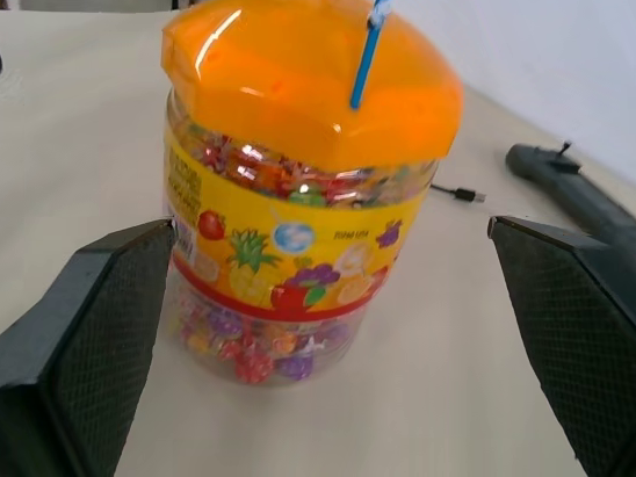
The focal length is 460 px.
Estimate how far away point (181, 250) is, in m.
0.212
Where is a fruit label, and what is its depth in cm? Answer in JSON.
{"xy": [273, 259], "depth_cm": 18.7}
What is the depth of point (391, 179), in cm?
17.5
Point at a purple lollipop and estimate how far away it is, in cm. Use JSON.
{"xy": [294, 367], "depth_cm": 24.5}
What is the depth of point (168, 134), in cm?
19.2
